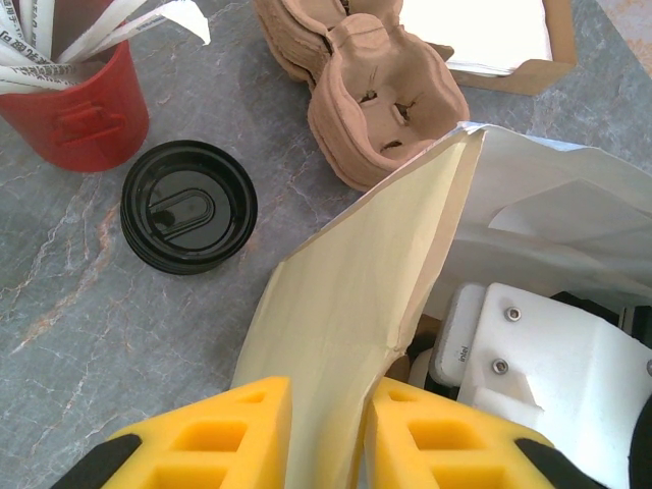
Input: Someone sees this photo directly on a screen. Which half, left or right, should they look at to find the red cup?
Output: left
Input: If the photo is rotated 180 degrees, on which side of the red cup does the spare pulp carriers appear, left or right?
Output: left
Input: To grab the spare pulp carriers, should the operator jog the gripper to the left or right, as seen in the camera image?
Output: right
